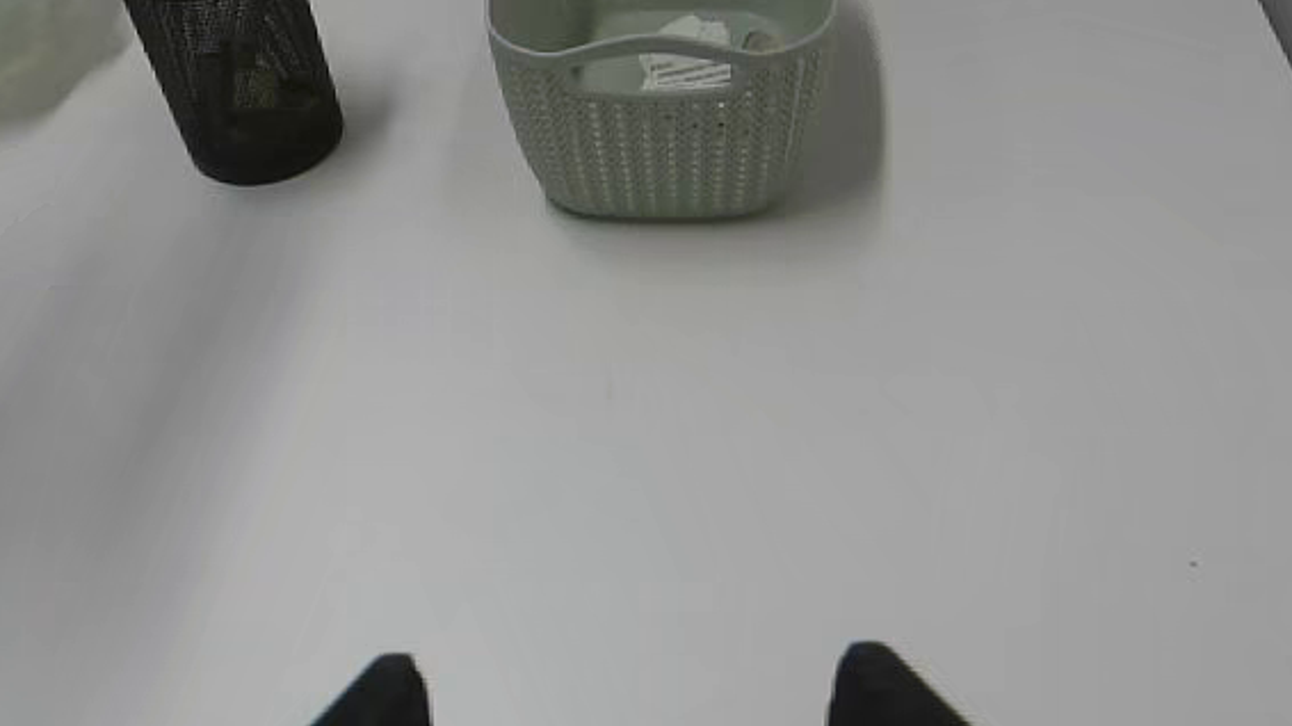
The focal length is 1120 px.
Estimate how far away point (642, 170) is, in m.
0.491
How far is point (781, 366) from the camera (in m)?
0.464
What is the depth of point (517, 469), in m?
0.438
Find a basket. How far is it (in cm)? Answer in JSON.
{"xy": [663, 124], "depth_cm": 46.9}
